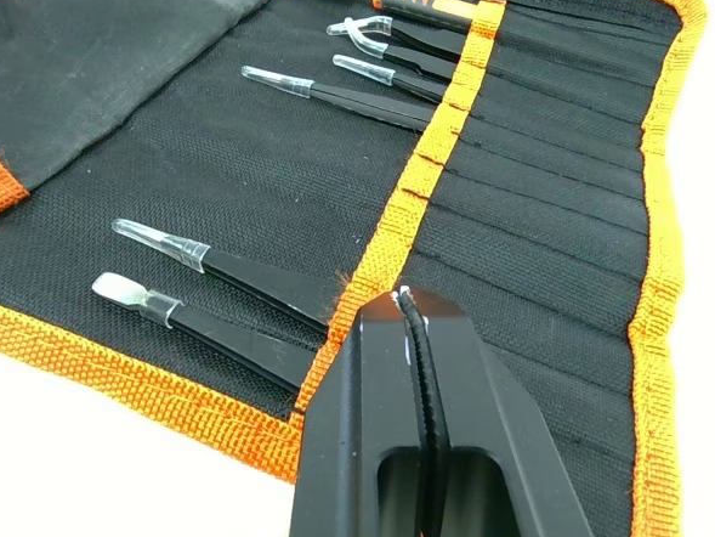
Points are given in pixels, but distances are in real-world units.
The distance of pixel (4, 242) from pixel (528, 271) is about 128 mm.
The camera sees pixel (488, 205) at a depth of 132 mm.
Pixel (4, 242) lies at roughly 112 mm from the camera.
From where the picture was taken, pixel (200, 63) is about 163 mm away.
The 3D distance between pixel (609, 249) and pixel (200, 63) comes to 142 mm.
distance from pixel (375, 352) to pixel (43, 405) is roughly 73 mm
